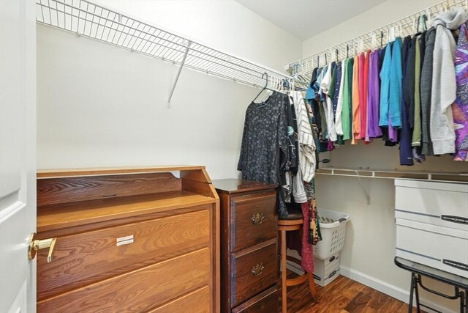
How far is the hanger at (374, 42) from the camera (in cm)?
151.4
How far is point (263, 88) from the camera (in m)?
1.620
